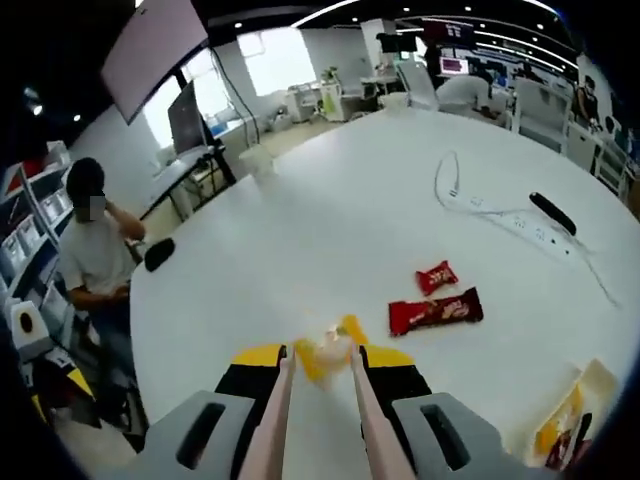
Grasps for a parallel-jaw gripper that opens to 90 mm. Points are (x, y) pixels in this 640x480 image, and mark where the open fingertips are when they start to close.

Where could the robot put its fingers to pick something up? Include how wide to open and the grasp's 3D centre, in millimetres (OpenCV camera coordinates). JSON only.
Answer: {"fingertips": [[446, 292], [457, 333]], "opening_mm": 47, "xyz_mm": [129, 64, 178]}

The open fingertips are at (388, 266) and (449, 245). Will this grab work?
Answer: No

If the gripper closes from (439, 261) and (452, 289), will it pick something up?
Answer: Yes

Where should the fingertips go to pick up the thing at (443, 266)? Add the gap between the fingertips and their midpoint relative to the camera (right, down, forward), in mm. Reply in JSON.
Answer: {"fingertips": [[412, 287], [459, 272]], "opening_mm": 61, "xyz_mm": [124, 35, 207]}

